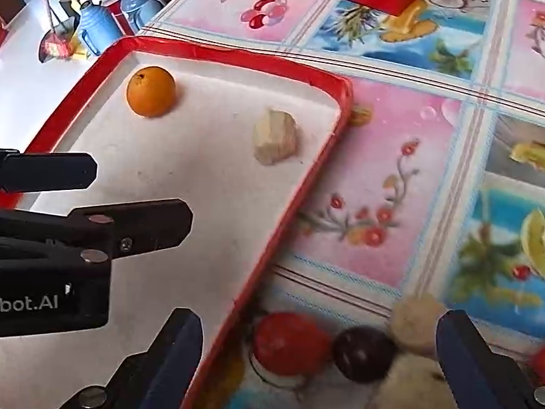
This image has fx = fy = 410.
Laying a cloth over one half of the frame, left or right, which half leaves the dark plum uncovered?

Left

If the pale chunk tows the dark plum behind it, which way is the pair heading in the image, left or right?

Left

